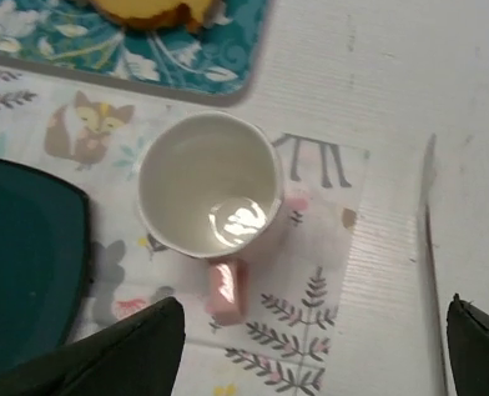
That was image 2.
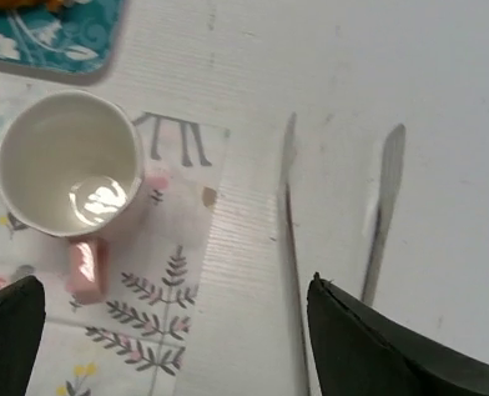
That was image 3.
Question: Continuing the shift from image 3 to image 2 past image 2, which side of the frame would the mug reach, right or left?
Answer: Right.

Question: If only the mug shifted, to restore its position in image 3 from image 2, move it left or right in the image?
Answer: Left.

